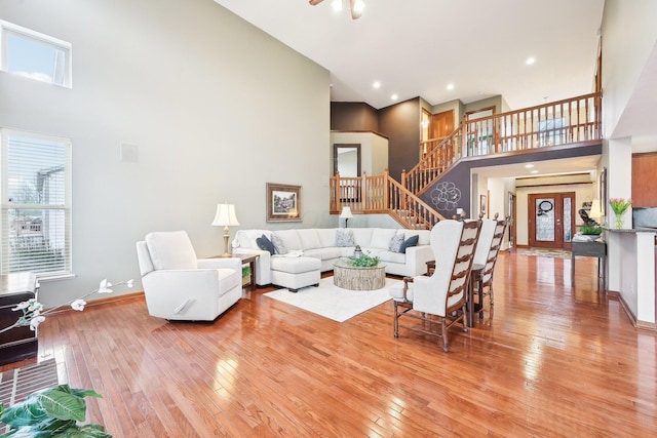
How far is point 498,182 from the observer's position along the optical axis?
9.42 metres

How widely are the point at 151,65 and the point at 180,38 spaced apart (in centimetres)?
75

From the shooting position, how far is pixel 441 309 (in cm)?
252

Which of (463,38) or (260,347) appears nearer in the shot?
(260,347)

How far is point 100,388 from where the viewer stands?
1.98 metres

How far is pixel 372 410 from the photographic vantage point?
68.9 inches

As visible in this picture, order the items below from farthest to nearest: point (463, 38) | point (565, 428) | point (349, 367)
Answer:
point (463, 38) > point (349, 367) > point (565, 428)

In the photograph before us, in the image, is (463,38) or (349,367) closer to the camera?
(349,367)

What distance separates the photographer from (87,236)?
12.3ft

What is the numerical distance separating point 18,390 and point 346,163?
825 cm

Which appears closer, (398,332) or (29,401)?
(29,401)

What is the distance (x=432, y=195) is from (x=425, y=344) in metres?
5.74

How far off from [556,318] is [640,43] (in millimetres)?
2831

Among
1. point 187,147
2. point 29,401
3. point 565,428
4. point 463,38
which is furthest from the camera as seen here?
point 463,38

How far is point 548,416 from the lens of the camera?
1688 millimetres

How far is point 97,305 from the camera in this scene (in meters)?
3.78

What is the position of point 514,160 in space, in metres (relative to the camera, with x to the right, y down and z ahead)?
(4.29, -1.35, 6.51)

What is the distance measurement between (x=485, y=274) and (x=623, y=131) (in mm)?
2989

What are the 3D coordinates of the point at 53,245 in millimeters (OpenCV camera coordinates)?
(-3436, 334, 3537)

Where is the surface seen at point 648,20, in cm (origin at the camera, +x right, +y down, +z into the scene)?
(255, -159, 226)

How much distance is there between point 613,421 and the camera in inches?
65.2

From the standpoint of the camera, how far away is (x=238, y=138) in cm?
544

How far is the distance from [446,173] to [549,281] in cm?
346
